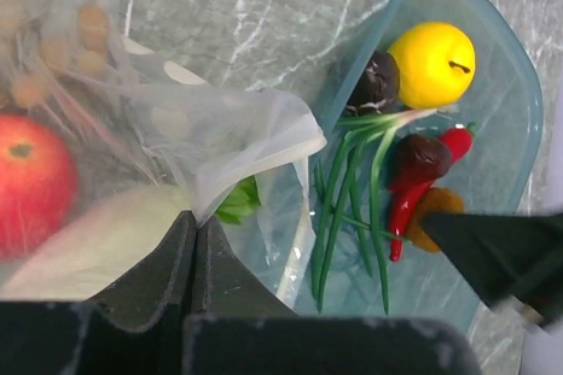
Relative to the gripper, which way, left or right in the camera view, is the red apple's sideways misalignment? left
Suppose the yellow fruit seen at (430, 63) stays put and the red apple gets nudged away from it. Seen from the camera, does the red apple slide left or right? left
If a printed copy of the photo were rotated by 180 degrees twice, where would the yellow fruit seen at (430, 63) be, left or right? right
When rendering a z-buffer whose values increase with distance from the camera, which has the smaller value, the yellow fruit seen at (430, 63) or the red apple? the red apple
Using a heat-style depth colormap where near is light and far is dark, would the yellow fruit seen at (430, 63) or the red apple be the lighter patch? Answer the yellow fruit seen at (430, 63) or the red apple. the red apple
